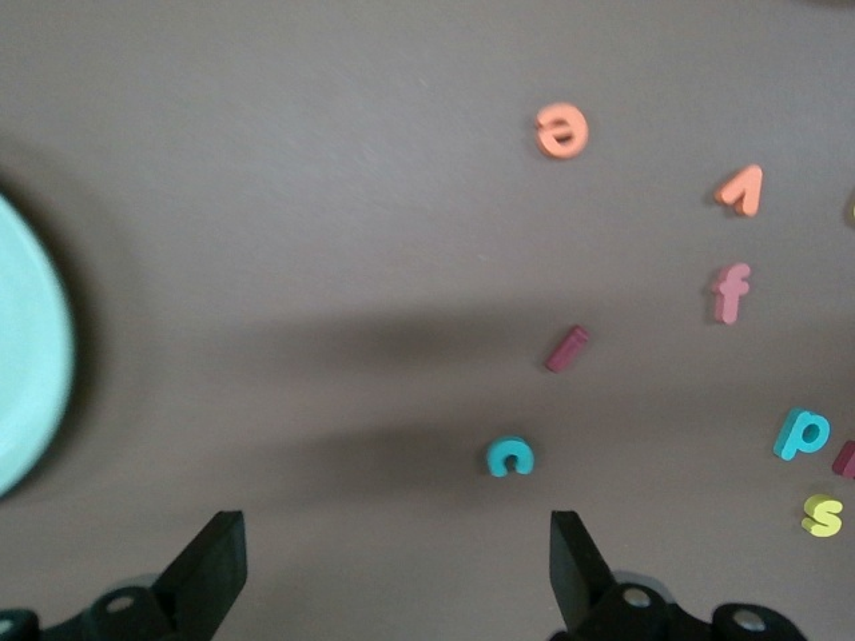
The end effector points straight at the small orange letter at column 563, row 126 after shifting three inches to the right and six inches up.
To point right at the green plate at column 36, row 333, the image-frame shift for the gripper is up.
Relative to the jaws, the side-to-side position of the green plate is seven inches to the left.
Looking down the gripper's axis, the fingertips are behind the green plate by three inches.
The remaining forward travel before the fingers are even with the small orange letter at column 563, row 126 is four inches.
